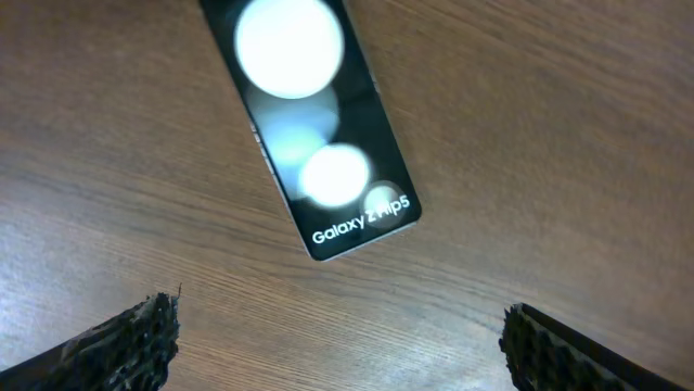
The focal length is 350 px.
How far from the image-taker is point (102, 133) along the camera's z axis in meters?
0.191

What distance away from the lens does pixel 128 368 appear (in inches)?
2.94

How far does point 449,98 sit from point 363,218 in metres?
0.087

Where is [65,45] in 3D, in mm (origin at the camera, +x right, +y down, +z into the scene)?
(-149, -80, 184)

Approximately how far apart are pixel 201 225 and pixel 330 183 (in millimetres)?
79

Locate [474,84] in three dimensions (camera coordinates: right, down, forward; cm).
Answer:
(7.5, -6.6, 20.6)

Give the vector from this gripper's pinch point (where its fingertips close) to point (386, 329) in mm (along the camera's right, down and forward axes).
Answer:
(26, 50, 127)

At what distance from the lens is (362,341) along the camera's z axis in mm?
221

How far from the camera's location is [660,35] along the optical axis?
21.3 centimetres

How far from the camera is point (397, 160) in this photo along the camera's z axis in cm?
20.1

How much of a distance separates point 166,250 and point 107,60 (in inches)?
4.24

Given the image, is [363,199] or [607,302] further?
[607,302]

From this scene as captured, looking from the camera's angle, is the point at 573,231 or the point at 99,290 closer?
the point at 99,290

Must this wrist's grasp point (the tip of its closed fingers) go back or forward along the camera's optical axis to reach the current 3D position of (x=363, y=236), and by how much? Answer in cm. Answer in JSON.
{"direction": "forward", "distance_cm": 11.0}

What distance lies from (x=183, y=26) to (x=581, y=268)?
281 mm

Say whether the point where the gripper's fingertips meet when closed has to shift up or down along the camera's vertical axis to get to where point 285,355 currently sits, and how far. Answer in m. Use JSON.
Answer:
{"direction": "down", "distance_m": 0.065}

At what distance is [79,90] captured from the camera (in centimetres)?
18.7

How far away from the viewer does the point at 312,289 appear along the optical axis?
21.4cm

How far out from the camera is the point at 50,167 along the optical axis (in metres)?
0.191

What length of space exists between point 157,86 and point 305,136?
3.33 inches

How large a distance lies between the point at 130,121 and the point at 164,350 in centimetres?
15.0

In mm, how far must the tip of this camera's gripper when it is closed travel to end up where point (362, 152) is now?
119

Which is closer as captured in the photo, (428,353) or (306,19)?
(306,19)

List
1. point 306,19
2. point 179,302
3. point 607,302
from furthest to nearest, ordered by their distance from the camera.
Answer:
1. point 607,302
2. point 179,302
3. point 306,19

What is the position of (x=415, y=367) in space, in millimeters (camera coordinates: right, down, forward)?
(44, 111, 227)

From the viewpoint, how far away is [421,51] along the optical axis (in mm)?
201

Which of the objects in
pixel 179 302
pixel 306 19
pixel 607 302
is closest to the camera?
pixel 306 19
